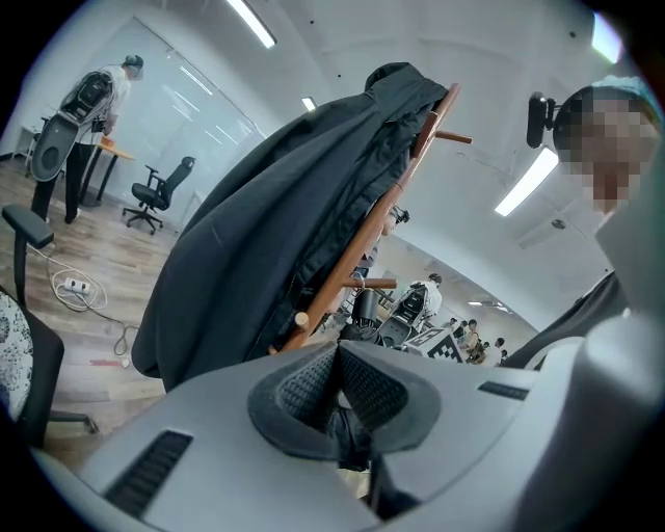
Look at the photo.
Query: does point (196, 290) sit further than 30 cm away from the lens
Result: No
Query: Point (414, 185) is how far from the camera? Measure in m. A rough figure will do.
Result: 3.05 m
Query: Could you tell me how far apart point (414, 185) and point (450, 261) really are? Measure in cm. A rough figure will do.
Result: 182 cm
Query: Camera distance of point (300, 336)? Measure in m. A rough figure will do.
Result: 0.27 m
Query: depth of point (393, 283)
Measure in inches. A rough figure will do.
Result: 10 in
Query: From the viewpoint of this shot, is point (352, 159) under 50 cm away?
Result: Yes
